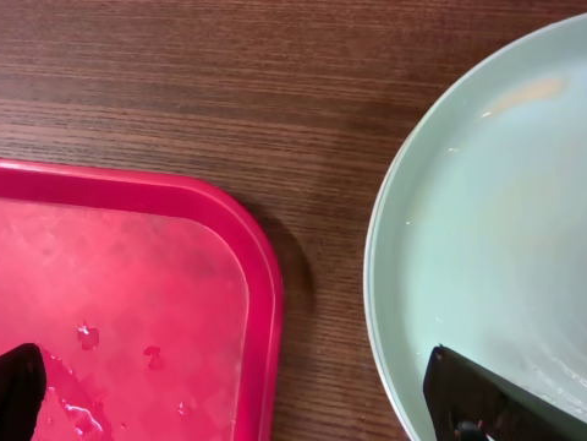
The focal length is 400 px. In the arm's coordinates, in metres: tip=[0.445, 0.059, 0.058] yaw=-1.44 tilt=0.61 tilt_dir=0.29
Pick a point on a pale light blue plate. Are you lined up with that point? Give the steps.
Pale light blue plate: pixel (509, 210)
Where the gripper would land if lowered straight down: (252, 335)
Gap right in the picture ≈ 0.096 m
Gap up in the picture ≈ 0.047 m
Picture right, in the arm's axes = (cos(yaw), sin(yaw)) = (cos(-1.44), sin(-1.44)) = (0.130, -0.991)
Picture up, in the arm's axes = (-sin(yaw), cos(yaw)) = (0.991, 0.130)
Move = gap right * picture right + gap up * picture up = 0.096 * (0.130, -0.991) + 0.047 * (0.991, 0.130) = (0.059, -0.089) m
New position = tip + move = (0.445, 0.059) + (0.059, -0.089) = (0.504, -0.030) m
Distance to move = sqrt(0.059^2 + (-0.089)^2) = 0.107 m
Lined up (within 0.02 m)? 0.107 >= 0.02, so no
